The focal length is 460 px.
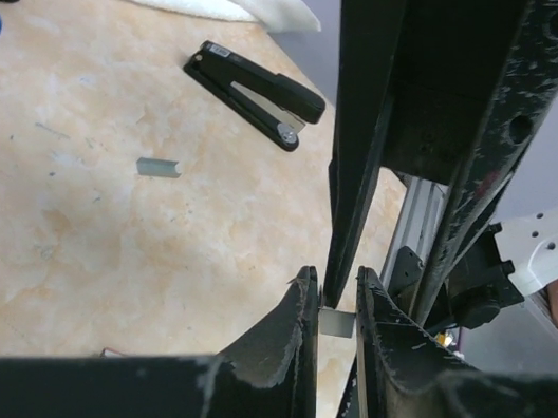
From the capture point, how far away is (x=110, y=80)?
1.415 feet

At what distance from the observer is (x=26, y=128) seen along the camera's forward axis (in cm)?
35.9

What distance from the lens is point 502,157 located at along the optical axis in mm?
143

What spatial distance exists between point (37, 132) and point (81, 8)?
157 millimetres

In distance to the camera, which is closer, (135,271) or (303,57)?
(135,271)

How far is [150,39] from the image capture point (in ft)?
1.61

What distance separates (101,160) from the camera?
384 mm

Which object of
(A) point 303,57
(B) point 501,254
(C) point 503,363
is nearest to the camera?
(B) point 501,254

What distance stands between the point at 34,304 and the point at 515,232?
0.40m

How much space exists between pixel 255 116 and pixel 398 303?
0.27 metres

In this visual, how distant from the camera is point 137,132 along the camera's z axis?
0.42 m

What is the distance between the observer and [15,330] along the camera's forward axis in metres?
0.29

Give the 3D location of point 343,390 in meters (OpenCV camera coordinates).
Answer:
(0.062, 0.172, 0.423)

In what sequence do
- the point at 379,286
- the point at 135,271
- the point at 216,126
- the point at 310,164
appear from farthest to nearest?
1. the point at 310,164
2. the point at 216,126
3. the point at 135,271
4. the point at 379,286

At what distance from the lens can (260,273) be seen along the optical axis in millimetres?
429

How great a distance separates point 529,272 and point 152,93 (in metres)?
0.39

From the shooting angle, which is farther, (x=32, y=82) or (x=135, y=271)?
(x=32, y=82)

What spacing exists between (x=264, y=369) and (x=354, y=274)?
45.5cm

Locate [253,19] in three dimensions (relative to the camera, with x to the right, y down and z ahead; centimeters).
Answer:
(-3.3, -25.6, 63.1)

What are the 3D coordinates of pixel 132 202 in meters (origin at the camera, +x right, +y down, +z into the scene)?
(-0.115, -0.005, 0.383)

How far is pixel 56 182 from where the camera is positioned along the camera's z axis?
0.35 metres

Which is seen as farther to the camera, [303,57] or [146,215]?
[303,57]

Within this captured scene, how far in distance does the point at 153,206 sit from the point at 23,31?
17.5cm
